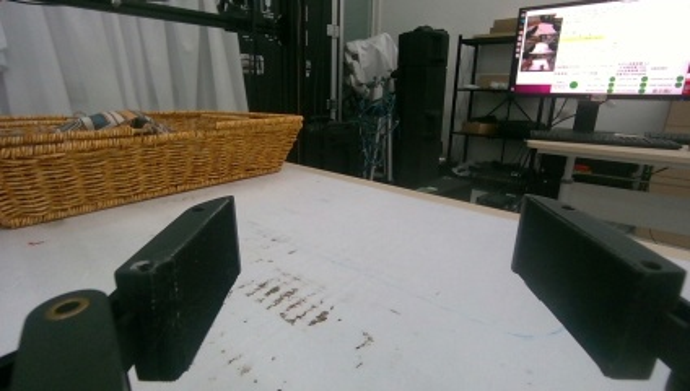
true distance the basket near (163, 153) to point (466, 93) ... 10.0 ft
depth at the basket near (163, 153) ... 1.4 ft
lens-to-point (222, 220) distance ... 0.3 ft
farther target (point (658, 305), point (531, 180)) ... point (531, 180)
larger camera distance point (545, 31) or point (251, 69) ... point (251, 69)
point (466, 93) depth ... 10.0 ft
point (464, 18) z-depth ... 9.6 ft
